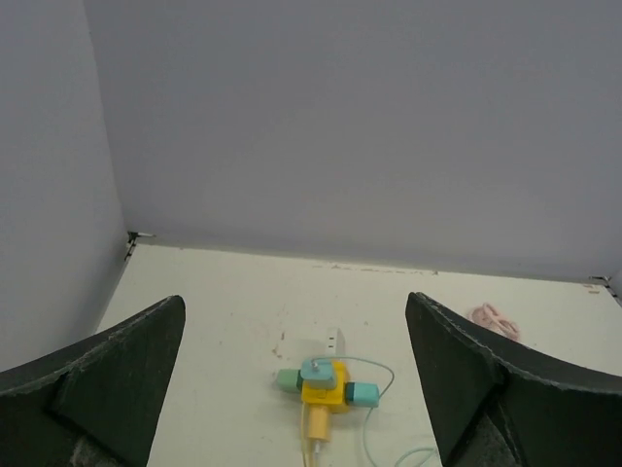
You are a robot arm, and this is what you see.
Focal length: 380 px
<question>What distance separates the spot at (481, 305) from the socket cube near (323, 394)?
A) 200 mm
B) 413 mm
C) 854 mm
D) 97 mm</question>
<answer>B</answer>
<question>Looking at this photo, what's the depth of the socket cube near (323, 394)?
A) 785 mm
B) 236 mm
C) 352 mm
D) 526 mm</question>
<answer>D</answer>
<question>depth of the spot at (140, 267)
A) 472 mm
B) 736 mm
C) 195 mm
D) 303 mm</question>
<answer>B</answer>
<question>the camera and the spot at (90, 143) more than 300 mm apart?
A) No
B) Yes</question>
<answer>B</answer>
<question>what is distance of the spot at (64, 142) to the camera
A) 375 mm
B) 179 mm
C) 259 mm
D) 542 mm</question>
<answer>D</answer>
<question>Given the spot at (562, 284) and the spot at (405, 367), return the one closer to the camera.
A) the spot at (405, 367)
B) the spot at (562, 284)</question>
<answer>A</answer>
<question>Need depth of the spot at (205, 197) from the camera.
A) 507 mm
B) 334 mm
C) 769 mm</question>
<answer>C</answer>
